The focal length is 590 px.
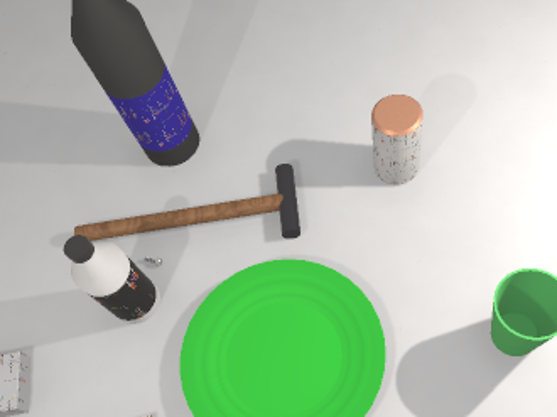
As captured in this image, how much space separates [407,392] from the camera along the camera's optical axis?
0.710 metres

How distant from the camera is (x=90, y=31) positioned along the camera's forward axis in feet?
2.419

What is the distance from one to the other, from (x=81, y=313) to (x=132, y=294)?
12.8 cm

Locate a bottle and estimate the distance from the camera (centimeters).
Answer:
[112, 279], 72.2 centimeters

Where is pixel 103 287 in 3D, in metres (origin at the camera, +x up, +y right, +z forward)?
(-0.096, -0.207, 0.721)

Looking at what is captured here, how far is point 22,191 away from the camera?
3.192 ft

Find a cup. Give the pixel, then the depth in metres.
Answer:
[529,311], 0.715 metres

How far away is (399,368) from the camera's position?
0.727 metres

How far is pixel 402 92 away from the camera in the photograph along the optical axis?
0.942 m

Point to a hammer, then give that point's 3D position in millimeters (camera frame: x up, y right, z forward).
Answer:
(210,213), at (-9, -96, 865)

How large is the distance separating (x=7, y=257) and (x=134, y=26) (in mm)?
403

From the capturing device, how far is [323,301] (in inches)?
30.81

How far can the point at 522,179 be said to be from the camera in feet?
2.722

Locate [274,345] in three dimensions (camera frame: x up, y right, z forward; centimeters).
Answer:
(-18.0, -0.6, 76.9)

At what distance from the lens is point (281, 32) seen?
104.6 cm
